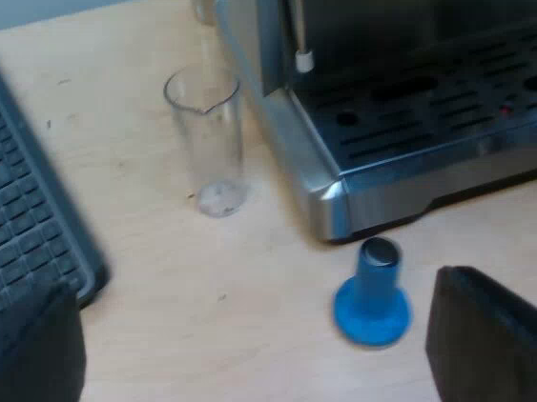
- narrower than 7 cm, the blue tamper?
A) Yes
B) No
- A) Yes
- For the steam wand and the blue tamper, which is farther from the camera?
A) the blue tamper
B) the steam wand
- B) the steam wand
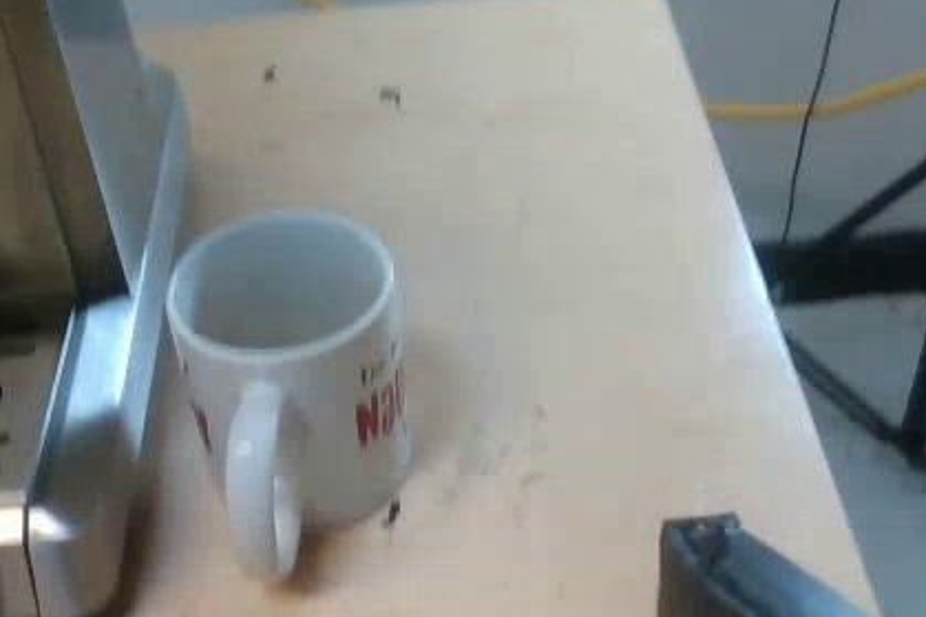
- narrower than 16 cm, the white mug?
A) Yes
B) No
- A) Yes
